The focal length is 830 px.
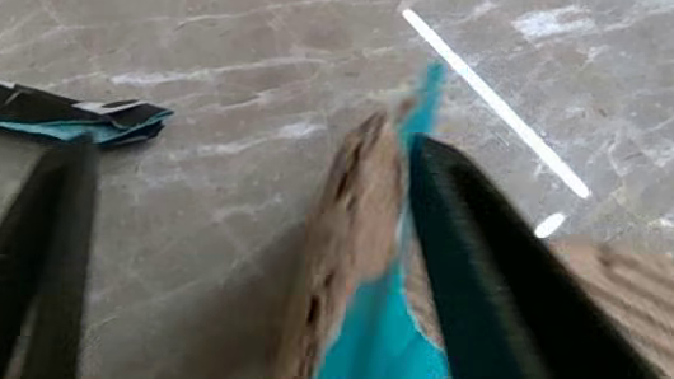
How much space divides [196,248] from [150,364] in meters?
0.021

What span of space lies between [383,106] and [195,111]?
0.115 feet

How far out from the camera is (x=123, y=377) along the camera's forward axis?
5.02 inches

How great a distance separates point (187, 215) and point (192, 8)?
4.3 cm

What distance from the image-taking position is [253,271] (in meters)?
0.140

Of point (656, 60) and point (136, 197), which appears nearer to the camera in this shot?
point (136, 197)

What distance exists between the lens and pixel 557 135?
163 millimetres

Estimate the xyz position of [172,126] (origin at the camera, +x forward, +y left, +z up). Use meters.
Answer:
(0.146, 0.030, 0.011)

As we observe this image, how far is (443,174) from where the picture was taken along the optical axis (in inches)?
4.73

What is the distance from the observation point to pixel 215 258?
0.454ft

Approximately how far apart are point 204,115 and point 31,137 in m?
0.031

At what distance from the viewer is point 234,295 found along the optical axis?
13.7cm

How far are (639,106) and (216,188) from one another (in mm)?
83

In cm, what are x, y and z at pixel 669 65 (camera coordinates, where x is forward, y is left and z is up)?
(17.4, -6.3, 2.4)

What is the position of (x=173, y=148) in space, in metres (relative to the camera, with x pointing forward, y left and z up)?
(0.145, 0.029, 0.007)

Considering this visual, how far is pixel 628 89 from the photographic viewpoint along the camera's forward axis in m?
0.170

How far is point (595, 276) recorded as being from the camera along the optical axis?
0.153 m

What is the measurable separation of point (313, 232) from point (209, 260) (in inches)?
0.77

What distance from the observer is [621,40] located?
0.174 m
